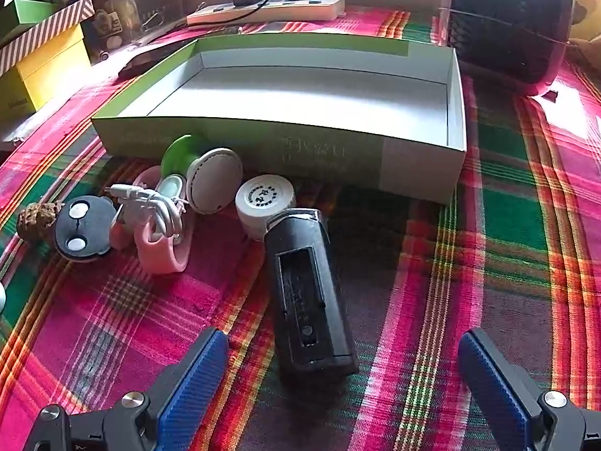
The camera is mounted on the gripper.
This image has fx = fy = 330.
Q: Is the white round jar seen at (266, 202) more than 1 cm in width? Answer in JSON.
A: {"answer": true}
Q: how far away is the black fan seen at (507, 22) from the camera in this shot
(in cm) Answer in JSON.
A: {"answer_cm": 19.6}
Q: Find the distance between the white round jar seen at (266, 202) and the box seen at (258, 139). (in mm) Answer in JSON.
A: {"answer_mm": 40}
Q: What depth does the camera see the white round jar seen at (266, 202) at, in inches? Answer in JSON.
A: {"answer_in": 5.4}
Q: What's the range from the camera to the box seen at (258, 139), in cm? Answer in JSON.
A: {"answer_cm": 15.4}
